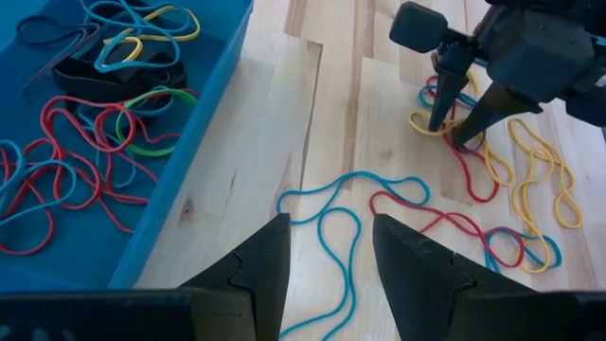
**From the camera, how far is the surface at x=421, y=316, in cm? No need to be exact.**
The depth is 7 centimeters.

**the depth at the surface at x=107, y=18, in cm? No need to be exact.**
About 26 centimeters from the camera.

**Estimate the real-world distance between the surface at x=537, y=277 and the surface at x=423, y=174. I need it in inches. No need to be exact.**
They're about 5 inches apart.

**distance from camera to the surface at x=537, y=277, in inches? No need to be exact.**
The camera is 11 inches from the surface at x=537, y=277.

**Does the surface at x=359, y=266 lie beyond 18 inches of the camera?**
no

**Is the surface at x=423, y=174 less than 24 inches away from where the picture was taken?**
yes

